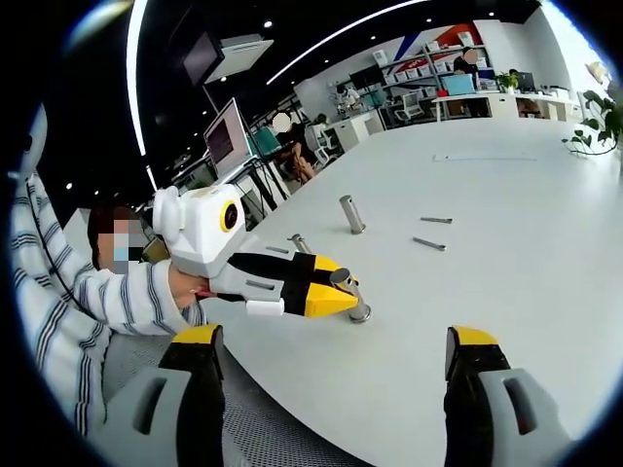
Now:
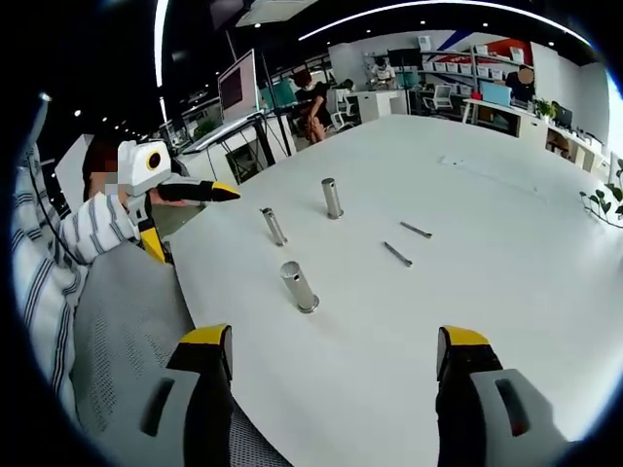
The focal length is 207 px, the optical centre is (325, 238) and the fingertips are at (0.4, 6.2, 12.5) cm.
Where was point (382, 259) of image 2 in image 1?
[417, 253]
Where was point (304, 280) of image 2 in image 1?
[356, 288]
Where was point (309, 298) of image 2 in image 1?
[361, 307]
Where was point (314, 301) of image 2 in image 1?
[366, 310]
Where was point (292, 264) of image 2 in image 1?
[342, 269]
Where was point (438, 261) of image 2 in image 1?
[466, 238]
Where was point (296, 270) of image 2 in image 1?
[347, 275]
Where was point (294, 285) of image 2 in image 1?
[349, 289]
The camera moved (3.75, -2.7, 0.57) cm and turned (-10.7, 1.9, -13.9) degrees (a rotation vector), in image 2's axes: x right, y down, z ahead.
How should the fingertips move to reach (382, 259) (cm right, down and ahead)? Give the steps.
Match in image 1: (417, 253)
Lens distortion: too large to triangulate
Depth: about 24.8 cm
Right of the camera: about 7.1 cm
Down from the camera: about 2.7 cm
From the fingertips = (right, down, depth) - fingertips = (7.1, 2.7, 24.8) - (0.4, 6.2, 12.5) = (6.7, -3.5, 12.3) cm
Is that point where the fingertips would close? no
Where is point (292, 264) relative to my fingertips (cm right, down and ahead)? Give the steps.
Match in image 1: (342, 269)
Lens distortion: small
Without the rotation = (342, 269) rotated by (10.7, -1.9, 13.9) degrees = (332, 233)
Shift in x = 332 - 292 = 40 px
Pixels from centre = 332 - 325 = 7 px
Depth = (focal length * move right - pixels from centre * move ahead) / shift = (207 * 3.75 - 7 * 0.57) / 40 = (776.25 - 3.99) / 40 = 772.26 / 40 = 19.3 cm
Right of the camera = (x - centre x) * depth / focal length = (292 - 325) * 19.3 / 207 = -3.1 cm
Down from the camera = (y - centre y) * depth / focal length = (264 - 238) * 19.3 / 207 = 2.4 cm
From the fingertips = (right, down, depth) - fingertips = (-3.1, 2.4, 19.3) - (0.4, 6.2, 12.5) = (-3.5, -3.8, 6.8) cm
Is that point where the fingertips would close? no
